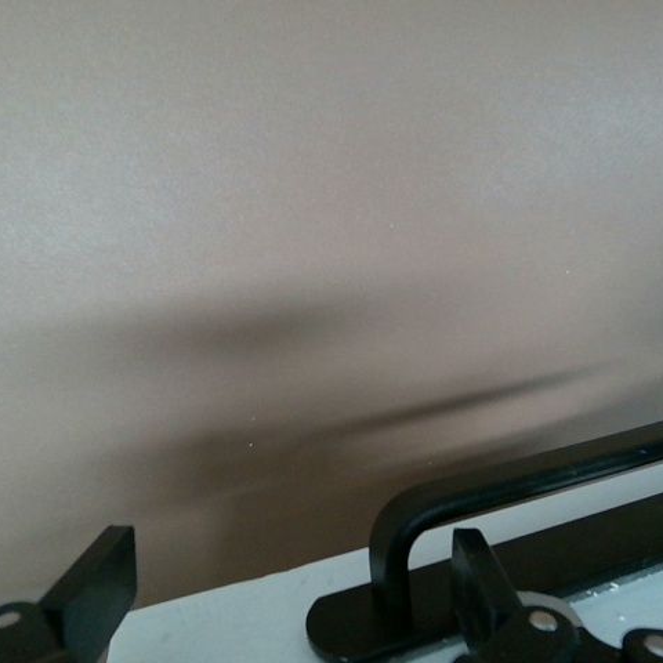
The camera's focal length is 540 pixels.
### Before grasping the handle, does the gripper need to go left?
No.

